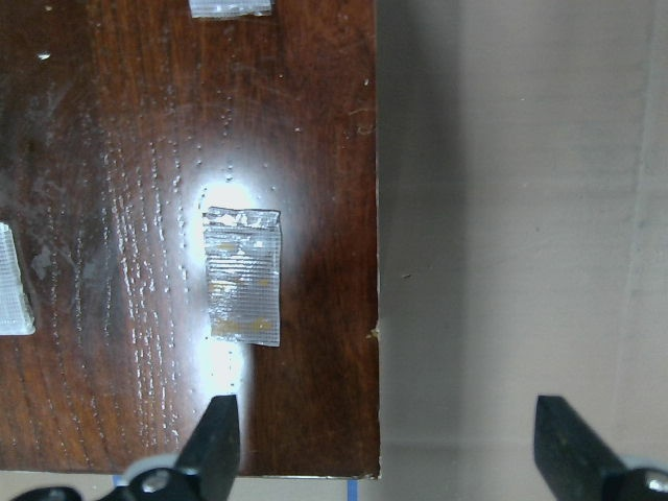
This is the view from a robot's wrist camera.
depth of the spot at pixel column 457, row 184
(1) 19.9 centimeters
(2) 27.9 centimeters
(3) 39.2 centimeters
3
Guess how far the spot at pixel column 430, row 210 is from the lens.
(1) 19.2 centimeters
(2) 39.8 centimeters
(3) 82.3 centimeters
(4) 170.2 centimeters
2
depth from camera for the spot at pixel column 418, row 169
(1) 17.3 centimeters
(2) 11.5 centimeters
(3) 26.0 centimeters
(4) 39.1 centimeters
4
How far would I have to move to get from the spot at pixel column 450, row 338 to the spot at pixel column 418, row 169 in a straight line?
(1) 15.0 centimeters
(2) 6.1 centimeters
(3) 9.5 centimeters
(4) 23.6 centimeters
1
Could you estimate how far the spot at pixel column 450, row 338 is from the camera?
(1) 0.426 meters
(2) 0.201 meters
1
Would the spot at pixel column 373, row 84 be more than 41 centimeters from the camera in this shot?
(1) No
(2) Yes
1
